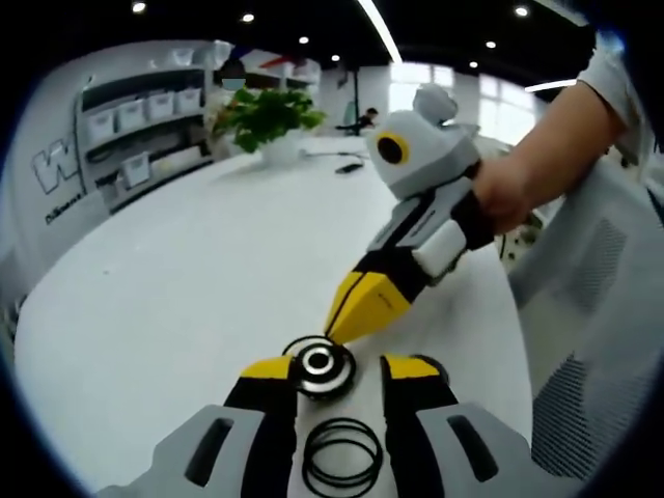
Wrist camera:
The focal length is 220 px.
**Question:** I'd like the distance from the camera to the surface at (372, 192). Measure in cm. Leave out the unit.
**Answer:** 43.7

**Question:** I need to know: is the surface at (491, 394) over 30 centimeters from the camera? (Y/N)
**Answer:** N

**Question:** The surface at (360, 173) or the surface at (447, 98): which one is farther away from the camera?
**Answer:** surface at (360, 173)

